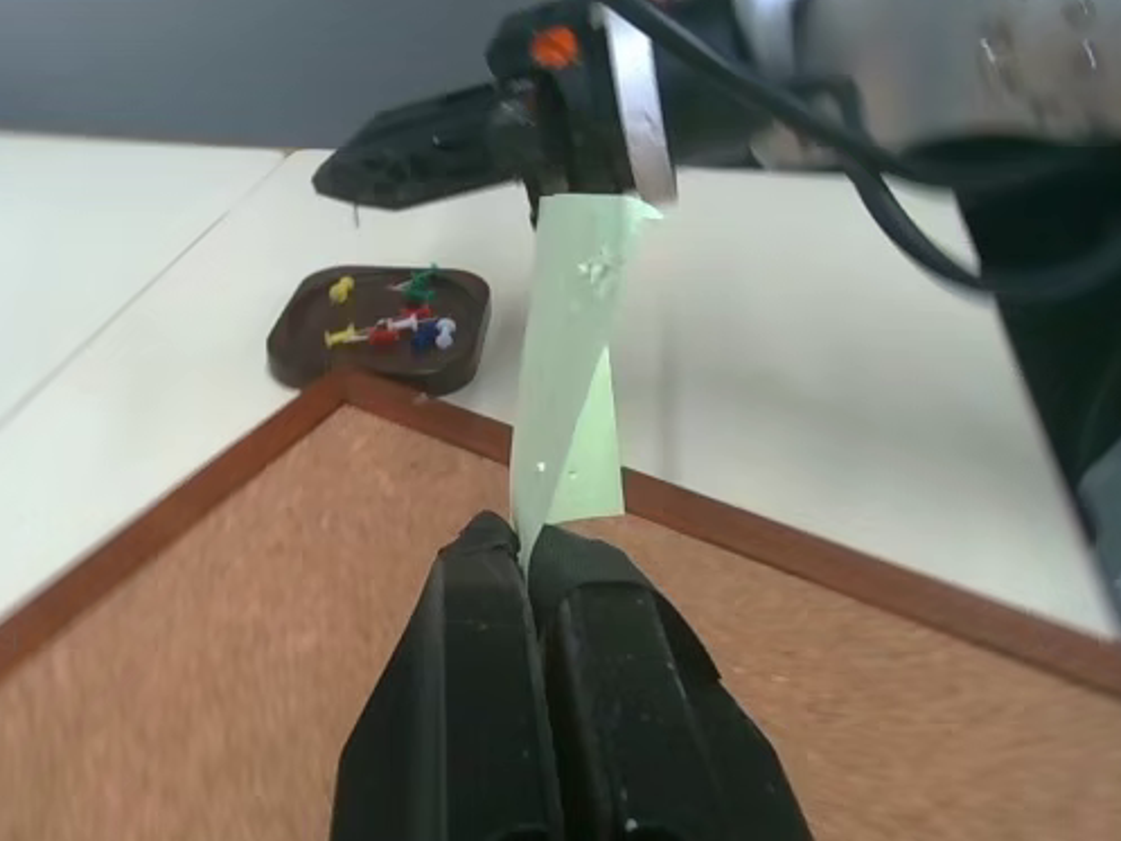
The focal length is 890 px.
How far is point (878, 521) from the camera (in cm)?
27.3
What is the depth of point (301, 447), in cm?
30.8
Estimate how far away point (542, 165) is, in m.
0.261
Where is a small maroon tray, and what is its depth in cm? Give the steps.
Position in the image: (312, 348)
Edge pixels: (277, 324), (484, 334)
Apparent size = √((484 − 277)² + (334 − 324)²) = 207 px
True size ≈ 8.7 cm
Depth = focal length × true size / apparent size = 890 × 8.7 / 207 = 37.4 cm
